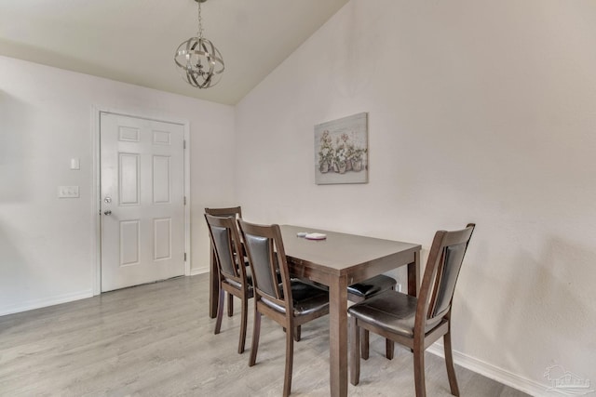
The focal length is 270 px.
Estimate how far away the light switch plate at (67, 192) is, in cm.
272.1
